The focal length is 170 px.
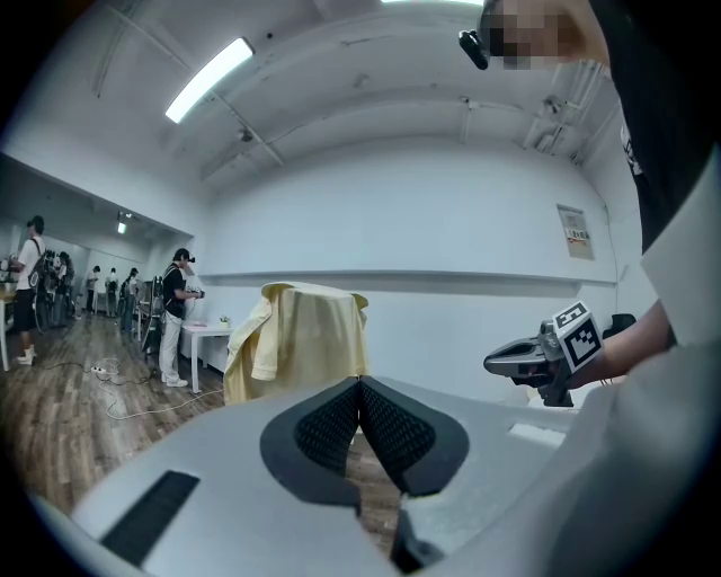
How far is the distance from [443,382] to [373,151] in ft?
7.924

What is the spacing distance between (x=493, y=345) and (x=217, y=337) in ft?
10.474

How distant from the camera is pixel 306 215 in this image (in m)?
1.723

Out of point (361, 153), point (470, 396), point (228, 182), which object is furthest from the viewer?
point (228, 182)

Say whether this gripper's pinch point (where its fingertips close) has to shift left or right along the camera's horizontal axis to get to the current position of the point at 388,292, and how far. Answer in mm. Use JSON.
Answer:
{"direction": "right", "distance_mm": 223}

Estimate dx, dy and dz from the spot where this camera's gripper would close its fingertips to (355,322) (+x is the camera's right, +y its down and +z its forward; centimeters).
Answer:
(-3.0, 6.9, 50.2)

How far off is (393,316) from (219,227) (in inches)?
119.98

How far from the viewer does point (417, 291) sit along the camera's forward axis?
138.3cm

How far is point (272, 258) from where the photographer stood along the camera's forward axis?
178.6cm

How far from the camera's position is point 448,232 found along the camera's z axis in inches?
50.59

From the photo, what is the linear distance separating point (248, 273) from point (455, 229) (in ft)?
7.470

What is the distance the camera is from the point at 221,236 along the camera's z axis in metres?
2.201

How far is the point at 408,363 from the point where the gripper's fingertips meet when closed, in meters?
1.395

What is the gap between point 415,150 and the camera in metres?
1.472

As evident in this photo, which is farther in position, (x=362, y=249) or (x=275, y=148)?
(x=275, y=148)

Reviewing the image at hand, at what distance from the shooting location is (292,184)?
1876 mm

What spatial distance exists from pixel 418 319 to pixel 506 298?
2.520 feet

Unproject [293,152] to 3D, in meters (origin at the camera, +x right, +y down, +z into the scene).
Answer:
(-0.919, -1.853, 1.856)

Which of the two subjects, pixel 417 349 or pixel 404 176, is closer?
pixel 417 349

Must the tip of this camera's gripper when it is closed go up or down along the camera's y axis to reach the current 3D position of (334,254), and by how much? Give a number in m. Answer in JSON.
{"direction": "up", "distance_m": 0.381}

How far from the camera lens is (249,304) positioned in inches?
74.46

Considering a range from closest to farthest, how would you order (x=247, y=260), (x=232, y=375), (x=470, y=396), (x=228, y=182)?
(x=232, y=375)
(x=470, y=396)
(x=247, y=260)
(x=228, y=182)

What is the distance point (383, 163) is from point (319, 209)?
835 mm

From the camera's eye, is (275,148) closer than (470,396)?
No

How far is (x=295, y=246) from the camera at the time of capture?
1707mm

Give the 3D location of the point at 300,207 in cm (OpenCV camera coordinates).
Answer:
(-69.5, -92.7, 177.1)

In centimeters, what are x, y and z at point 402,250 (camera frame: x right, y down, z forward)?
(34.2, -31.9, 137.0)
